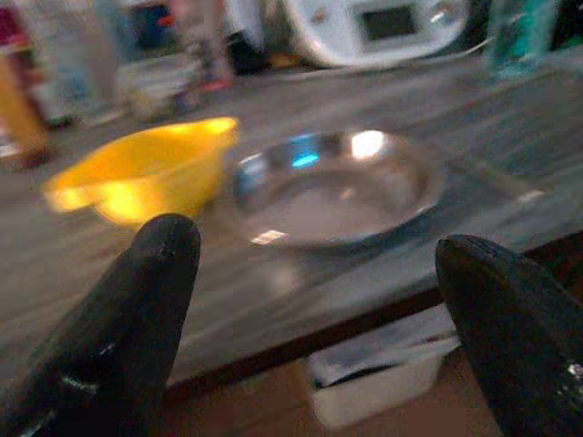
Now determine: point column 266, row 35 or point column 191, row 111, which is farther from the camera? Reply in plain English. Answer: Point column 266, row 35 is further away.
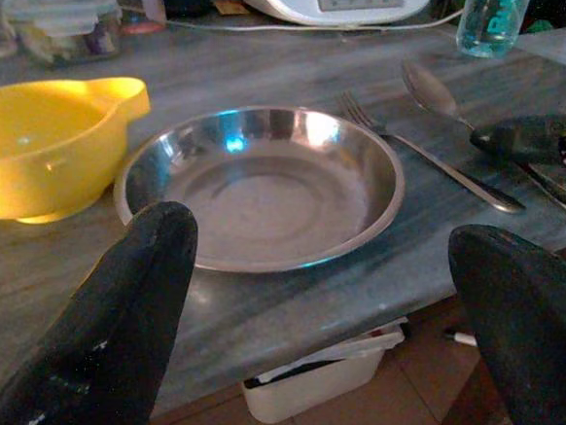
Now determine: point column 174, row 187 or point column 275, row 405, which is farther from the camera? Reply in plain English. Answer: Point column 275, row 405 is further away.
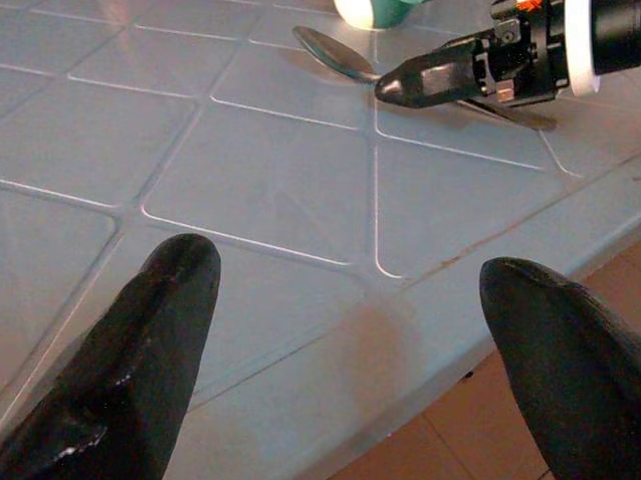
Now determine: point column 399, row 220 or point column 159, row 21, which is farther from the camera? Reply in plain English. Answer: Point column 159, row 21 is further away.
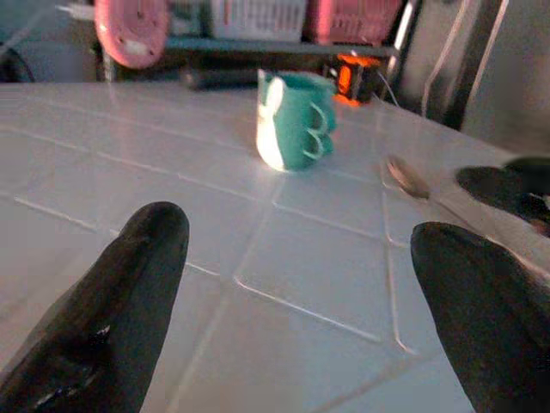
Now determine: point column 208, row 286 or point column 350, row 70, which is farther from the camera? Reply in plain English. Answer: Point column 350, row 70 is further away.
